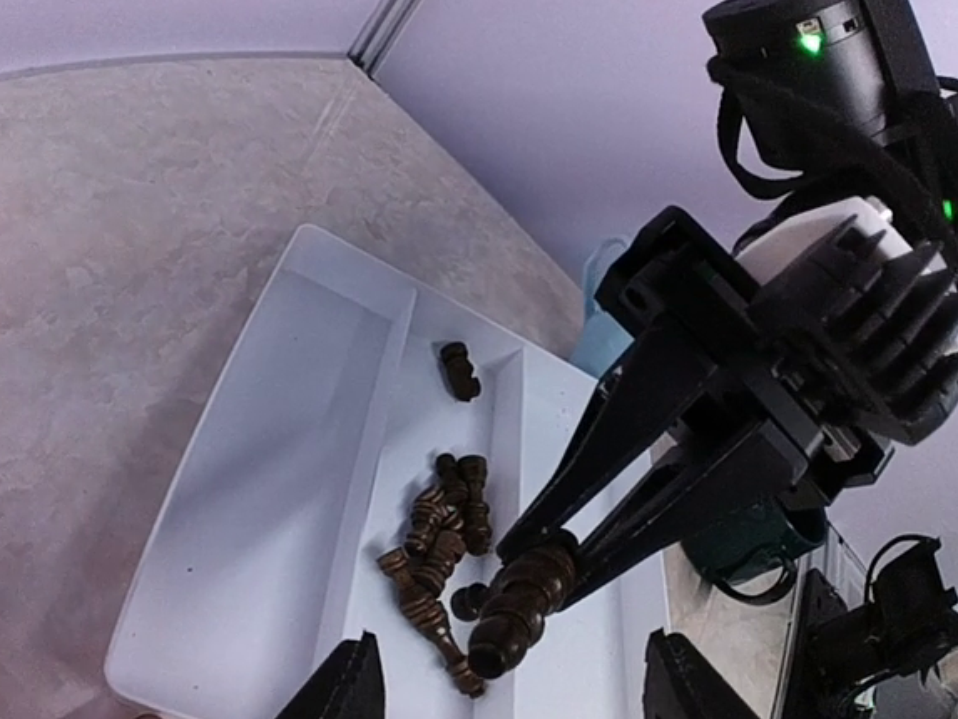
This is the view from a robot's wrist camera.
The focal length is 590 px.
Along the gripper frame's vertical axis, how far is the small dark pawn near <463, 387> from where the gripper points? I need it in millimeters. 80mm down
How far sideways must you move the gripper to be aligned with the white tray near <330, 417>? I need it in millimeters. 91mm left
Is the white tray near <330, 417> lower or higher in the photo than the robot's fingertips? higher
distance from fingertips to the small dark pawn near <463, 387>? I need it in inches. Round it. 11in
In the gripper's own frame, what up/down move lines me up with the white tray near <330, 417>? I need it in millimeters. 66mm down
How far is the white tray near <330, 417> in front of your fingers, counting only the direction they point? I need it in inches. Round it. 8in
